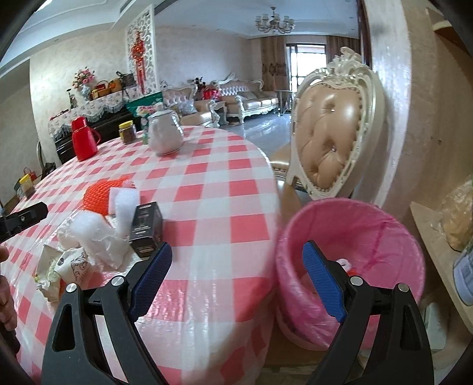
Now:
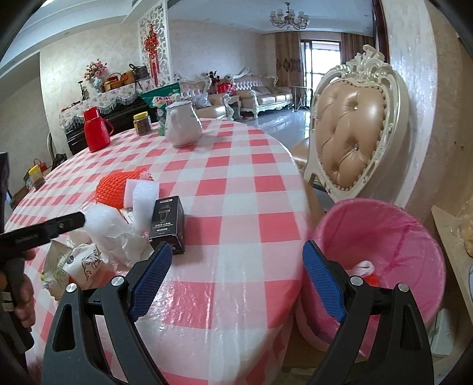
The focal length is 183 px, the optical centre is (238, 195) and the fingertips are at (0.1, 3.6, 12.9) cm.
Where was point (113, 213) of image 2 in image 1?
[98, 218]
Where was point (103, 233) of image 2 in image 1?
[90, 237]
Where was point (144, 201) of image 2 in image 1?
[125, 207]
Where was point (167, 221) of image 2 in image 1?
[145, 225]
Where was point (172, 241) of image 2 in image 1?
[149, 243]
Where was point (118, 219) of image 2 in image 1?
[103, 224]
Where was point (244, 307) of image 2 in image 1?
[214, 302]
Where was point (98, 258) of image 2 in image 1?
[86, 260]
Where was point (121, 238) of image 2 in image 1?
[105, 241]
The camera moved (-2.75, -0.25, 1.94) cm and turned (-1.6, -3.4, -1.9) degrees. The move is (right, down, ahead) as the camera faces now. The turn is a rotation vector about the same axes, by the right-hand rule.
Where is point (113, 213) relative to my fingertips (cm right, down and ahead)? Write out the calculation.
Match in image 1: (98, 218)
Lens distortion: too large to triangulate
Depth ≈ 21.7 cm
Right of the camera ≈ -18.0 cm
Down from the camera ≈ 2.5 cm
From the fingertips = (right, down, depth) - fingertips = (-18.0, 2.5, 21.7) - (0.1, 3.6, 12.9) = (-18.1, -1.1, 8.8) cm
If I closed now, would that point be between the fingertips? no
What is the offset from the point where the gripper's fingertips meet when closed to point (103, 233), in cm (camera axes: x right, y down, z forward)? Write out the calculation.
Match in image 1: (90, 237)
Lens distortion: too large to triangulate
Depth ≈ 19.6 cm
Right of the camera ≈ -18.6 cm
Down from the camera ≈ 5.2 cm
From the fingertips = (right, down, depth) - fingertips = (-18.6, 5.2, 19.6) - (0.1, 3.6, 12.9) = (-18.7, 1.6, 6.7) cm
If I closed now, would that point be between the fingertips? no
